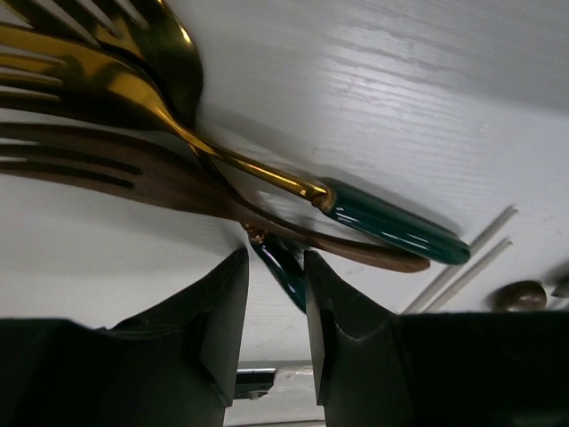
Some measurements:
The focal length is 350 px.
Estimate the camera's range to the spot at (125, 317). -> 0.191 m
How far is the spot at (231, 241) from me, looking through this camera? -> 0.139 m
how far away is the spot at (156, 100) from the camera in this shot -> 0.081 m
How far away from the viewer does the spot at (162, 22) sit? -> 0.070 m
